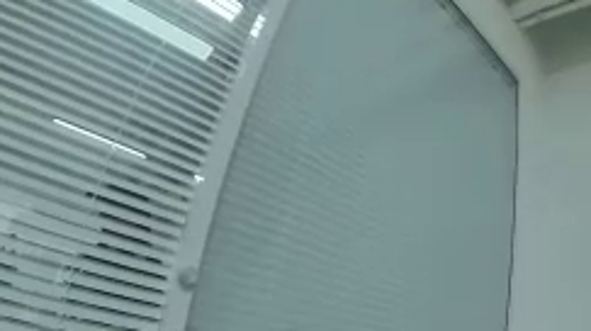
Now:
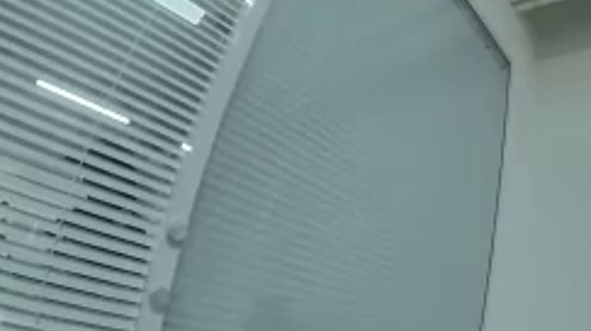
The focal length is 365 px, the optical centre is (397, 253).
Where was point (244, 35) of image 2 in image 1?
[251, 67]
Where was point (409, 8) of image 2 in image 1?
[415, 32]
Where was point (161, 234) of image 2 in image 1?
[175, 273]
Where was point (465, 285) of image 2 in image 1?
[485, 306]
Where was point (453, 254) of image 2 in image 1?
[471, 275]
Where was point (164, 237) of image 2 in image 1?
[177, 277]
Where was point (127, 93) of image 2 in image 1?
[140, 127]
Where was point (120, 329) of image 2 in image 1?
out of view
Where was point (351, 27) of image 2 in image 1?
[358, 54]
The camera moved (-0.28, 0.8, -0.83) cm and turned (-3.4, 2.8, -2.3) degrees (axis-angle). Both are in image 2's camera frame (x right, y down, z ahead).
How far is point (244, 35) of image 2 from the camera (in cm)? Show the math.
Match in image 1: (251, 67)
Lens distortion: too large to triangulate
Depth by eye ≈ 59.2 cm
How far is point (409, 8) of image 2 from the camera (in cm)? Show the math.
Match in image 1: (415, 32)
Lens distortion: too large to triangulate
Depth by eye ≈ 93.9 cm
